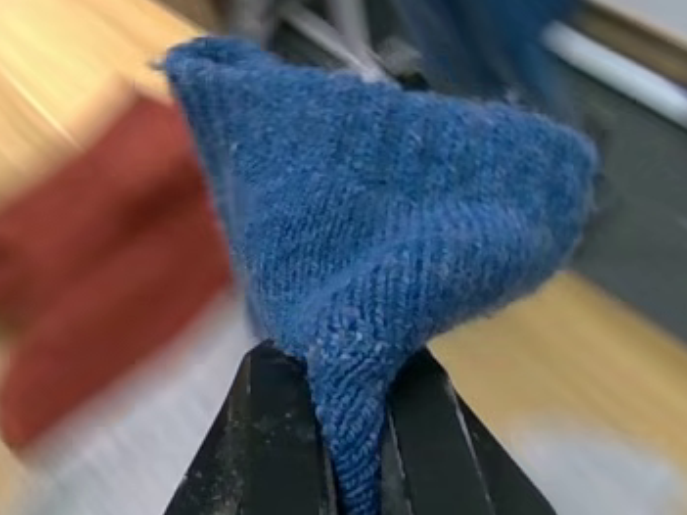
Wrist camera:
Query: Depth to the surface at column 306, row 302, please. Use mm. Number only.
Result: 84
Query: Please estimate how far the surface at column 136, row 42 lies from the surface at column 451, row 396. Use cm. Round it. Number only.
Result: 45
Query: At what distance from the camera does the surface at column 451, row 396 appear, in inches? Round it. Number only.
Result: 3
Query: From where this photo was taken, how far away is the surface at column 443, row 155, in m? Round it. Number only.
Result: 0.10
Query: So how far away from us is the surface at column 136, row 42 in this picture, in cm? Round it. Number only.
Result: 47
